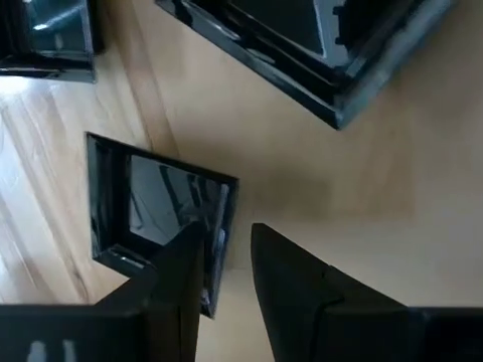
Camera-to-square black plate at (39, 34) range? Answer in a sentence.
From the lens, the square black plate at (39, 34) is about 0.128 meters away.
In the wrist cam view, is the square black plate at (39, 34) up or down from where the gripper points, and by how much? Answer in a sentence.
In the gripper frame, the vertical correction needed to align with the square black plate at (39, 34) is 0.067 meters up.
Is the square black plate at (39, 34) rightward of where the gripper currently is? Yes or no?
no
